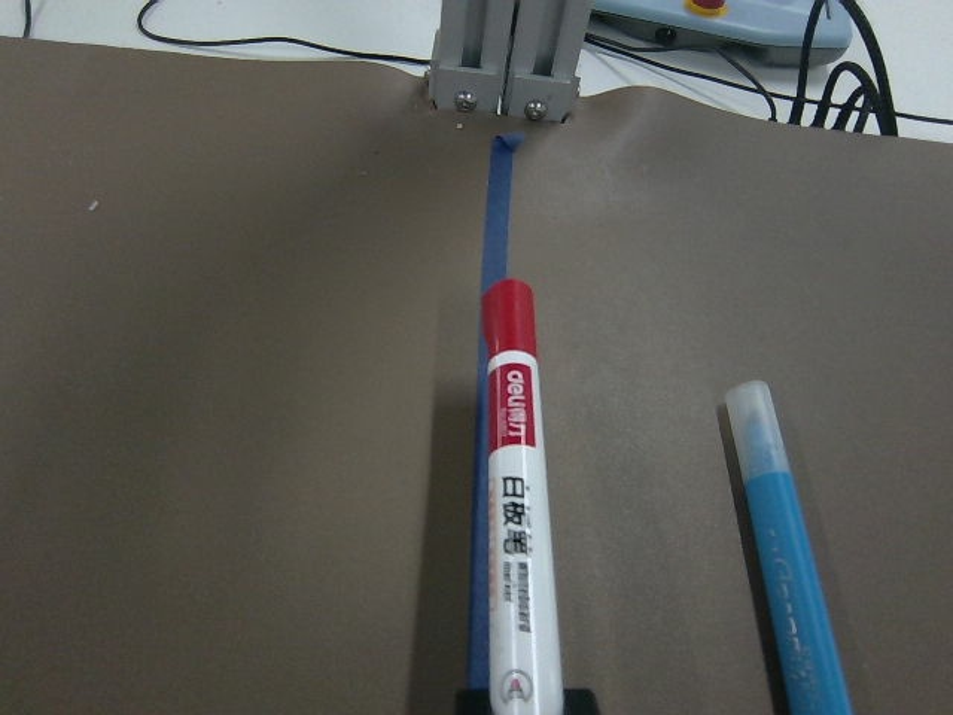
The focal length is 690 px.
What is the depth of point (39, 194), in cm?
27.7
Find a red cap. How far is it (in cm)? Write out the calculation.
Position in the image: (508, 312)
Edges: (483, 317), (533, 317)
Span in pixels = 533 − 483 = 50 px
Real span ≈ 1.6 cm
Distance = focal length × real span ÷ span in pixels = 690 × 1.6 ÷ 50 = 22.1 cm
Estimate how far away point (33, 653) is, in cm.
18.3
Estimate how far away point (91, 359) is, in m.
0.236
